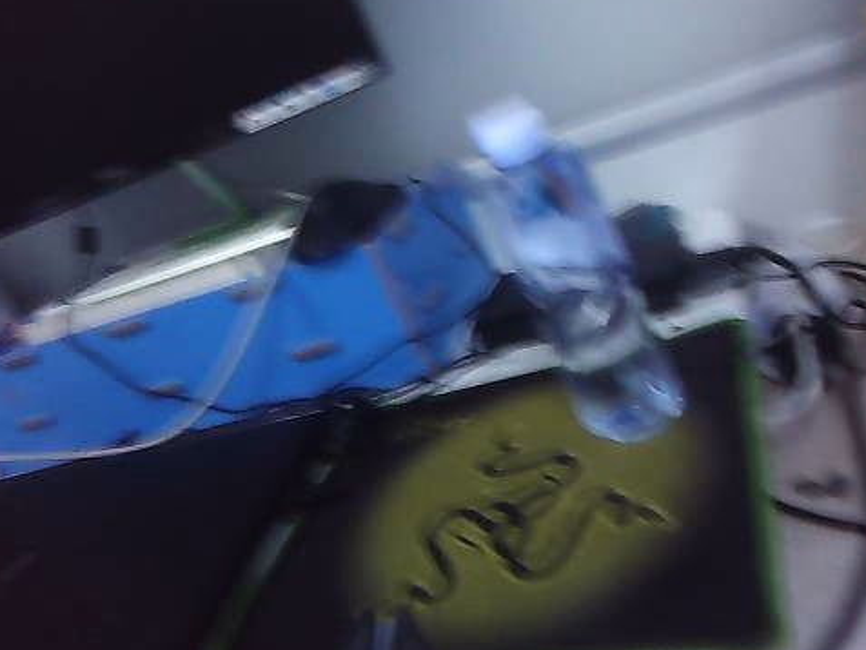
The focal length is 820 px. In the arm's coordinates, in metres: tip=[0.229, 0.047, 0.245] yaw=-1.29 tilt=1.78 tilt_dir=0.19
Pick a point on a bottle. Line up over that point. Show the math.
Bottle: pixel (578, 276)
Spot straight below the gripper: below the image
Gap right in the image: about 0.037 m
Gap up in the image: about 0.317 m
Image right, in the arm's axes = (cos(yaw), sin(yaw)) = (cos(-1.29), sin(-1.29)) = (0.277, -0.961)
Image up, in the arm's axes = (-sin(yaw), cos(yaw)) = (0.961, 0.277)
Move = gap right * image right + gap up * image up = 0.037 * (0.277, -0.961) + 0.317 * (0.961, 0.277) = (0.315, 0.052) m
New position = tip + move = (0.229, 0.047) + (0.315, 0.052) = (0.544, 0.099) m
Distance to move = sqrt(0.315^2 + 0.052^2) = 0.319 m
Lined up to begin with (within 0.02 m)? 0.319 >= 0.02, so no
